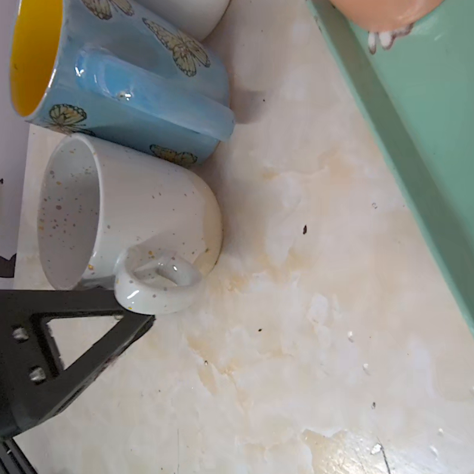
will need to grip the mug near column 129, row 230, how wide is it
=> 2.9 inches
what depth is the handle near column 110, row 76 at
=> 7.9 inches
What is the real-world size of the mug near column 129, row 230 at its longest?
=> 4.8 inches
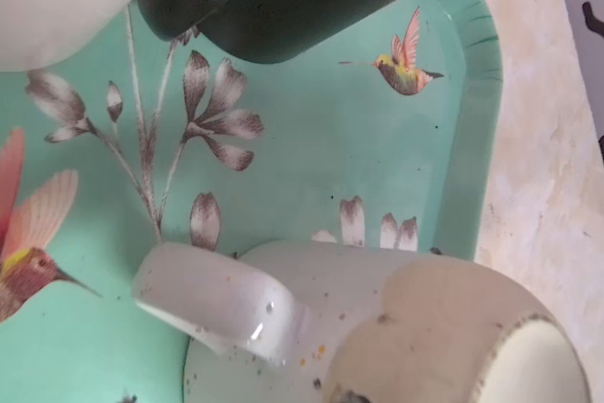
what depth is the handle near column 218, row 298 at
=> 4.6 inches
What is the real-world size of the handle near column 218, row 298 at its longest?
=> 1.8 inches
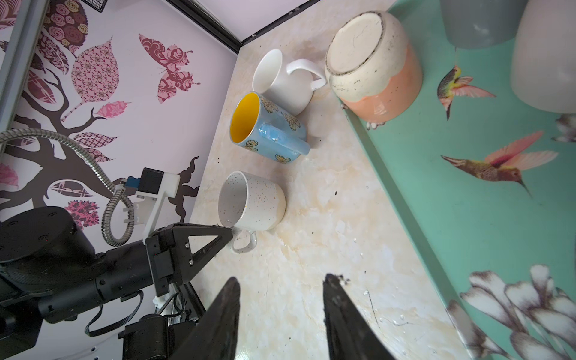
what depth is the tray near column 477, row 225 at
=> 7.3 inches
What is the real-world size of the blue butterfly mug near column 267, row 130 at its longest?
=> 5.7 inches
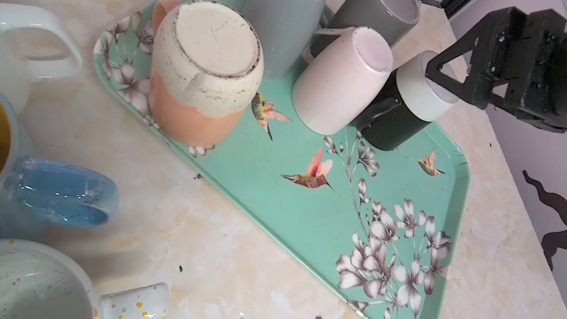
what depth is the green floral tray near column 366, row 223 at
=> 14.5 inches
